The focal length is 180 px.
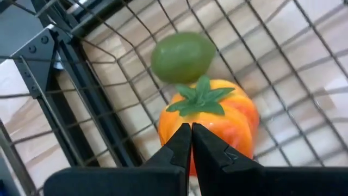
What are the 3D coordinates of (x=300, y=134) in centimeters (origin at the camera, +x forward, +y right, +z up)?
(17.1, 12.2, -3.4)

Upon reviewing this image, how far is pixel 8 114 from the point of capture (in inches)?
9.33

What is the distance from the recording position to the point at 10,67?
0.755ft

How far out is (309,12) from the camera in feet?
0.55

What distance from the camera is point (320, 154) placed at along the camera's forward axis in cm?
16.8

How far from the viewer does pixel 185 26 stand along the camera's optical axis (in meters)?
0.19

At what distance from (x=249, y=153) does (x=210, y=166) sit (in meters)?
0.07

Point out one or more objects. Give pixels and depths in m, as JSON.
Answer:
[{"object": "orange tomato", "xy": [214, 117], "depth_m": 0.116}, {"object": "lime", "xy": [182, 56], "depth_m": 0.149}]

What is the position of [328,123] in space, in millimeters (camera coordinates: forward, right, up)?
(167, 146, -23)

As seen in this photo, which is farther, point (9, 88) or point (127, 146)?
point (9, 88)

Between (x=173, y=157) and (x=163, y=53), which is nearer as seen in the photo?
(x=173, y=157)

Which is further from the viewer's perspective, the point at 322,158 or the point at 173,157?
the point at 322,158

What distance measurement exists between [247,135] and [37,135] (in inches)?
9.71

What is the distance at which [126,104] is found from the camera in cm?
20.7

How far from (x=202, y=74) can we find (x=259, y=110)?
0.230 ft

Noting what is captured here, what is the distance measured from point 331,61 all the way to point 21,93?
35.6cm

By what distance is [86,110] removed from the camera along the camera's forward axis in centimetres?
21.1

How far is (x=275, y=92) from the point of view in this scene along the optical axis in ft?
0.57
